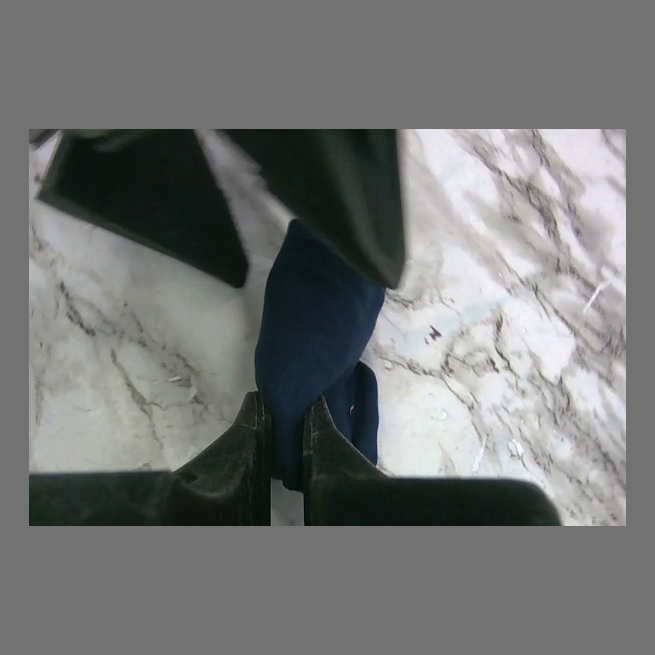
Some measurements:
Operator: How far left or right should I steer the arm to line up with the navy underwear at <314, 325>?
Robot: Centering the tool tip on the navy underwear at <314, 325> calls for a sideways translation of 8 mm right.
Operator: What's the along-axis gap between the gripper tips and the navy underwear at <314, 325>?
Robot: To be level with the navy underwear at <314, 325>, the gripper must still advance 13 mm.
